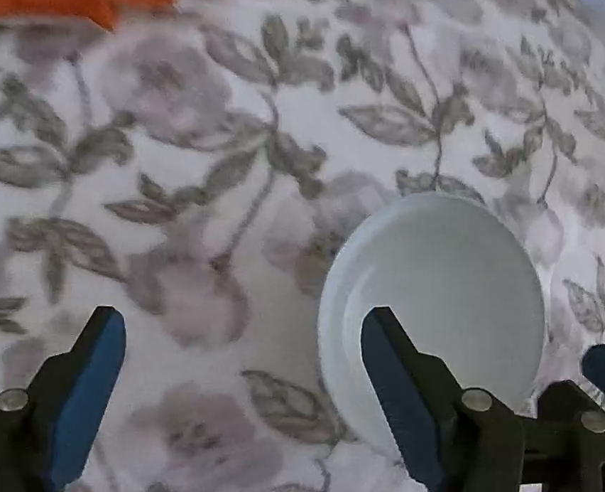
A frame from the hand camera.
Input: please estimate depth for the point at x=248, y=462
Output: I'd say 19.3 cm.
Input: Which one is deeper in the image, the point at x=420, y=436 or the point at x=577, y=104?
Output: Probably the point at x=577, y=104.
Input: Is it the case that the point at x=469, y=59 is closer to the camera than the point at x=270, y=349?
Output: No.
